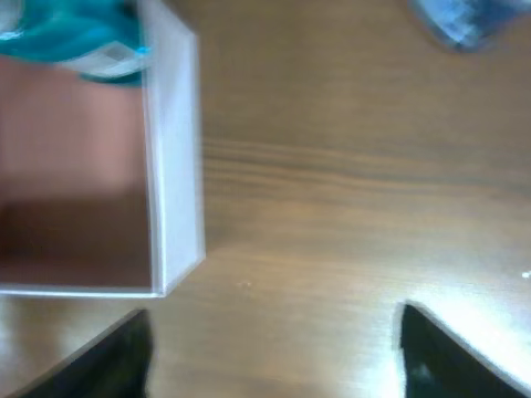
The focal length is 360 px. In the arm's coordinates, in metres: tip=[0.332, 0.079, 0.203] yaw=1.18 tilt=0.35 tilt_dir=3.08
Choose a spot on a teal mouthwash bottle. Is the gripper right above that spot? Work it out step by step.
Teal mouthwash bottle: at (77, 34)
Spot straight below the gripper: (293, 214)
Error right in the picture ≈ -0.107 m
Error up in the picture ≈ 0.110 m
Picture right, in the arm's axes = (cos(yaw), sin(yaw)) = (cos(1.18), sin(1.18)) = (0.381, 0.925)
Picture up, in the arm's axes = (-sin(yaw), cos(yaw)) = (-0.925, 0.381)
Move = error right · picture right + error up · picture up = -0.107 · (0.381, 0.925) + 0.110 · (-0.925, 0.381) = (-0.143, -0.057) m
Target = tip + move = (0.332, 0.079) + (-0.143, -0.057) = (0.189, 0.022) m
Distance to move = √((-0.143)² + (-0.057)²) = 0.154 m
Lined up (within 0.02 m)? 0.154 ≥ 0.02, so no
